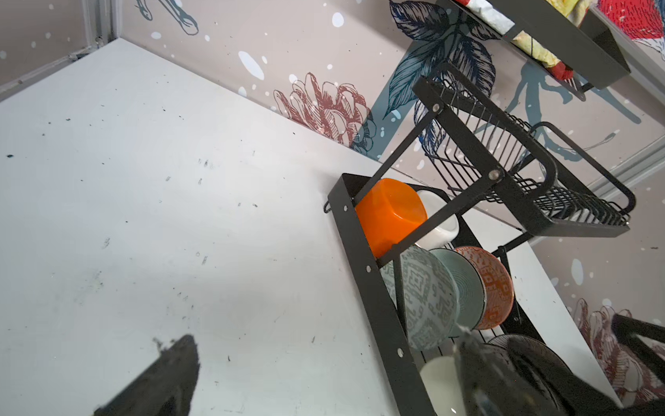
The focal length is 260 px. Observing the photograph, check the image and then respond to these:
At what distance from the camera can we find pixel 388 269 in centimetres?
38.5

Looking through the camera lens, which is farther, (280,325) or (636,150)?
(636,150)

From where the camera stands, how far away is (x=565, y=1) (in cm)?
37.8

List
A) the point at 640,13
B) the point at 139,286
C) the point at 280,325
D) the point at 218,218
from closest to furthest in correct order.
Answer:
1. the point at 139,286
2. the point at 280,325
3. the point at 218,218
4. the point at 640,13

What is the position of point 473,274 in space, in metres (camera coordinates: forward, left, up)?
(0.364, -0.186, -0.081)

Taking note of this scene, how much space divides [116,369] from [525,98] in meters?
0.810

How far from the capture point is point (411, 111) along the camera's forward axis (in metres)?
0.627

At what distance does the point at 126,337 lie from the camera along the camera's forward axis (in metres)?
0.245

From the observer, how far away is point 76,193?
0.290m

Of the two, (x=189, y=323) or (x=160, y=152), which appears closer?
(x=189, y=323)

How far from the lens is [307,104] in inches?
23.99

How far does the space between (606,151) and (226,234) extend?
35.78 inches

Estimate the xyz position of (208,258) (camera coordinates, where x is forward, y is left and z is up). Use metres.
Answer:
(0.323, 0.151, -0.057)

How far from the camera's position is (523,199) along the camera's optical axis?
0.738ft

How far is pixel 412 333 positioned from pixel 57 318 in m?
0.361

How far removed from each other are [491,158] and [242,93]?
1.756ft

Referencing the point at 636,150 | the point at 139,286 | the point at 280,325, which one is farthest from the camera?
the point at 636,150

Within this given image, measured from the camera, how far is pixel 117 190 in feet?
1.033

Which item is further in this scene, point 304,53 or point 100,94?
point 304,53

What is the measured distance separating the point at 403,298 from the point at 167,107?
0.458 metres

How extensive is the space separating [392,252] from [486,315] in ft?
0.525

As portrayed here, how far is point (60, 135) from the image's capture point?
12.57 inches

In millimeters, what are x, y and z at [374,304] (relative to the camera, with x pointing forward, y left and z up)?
(356, -54, -117)
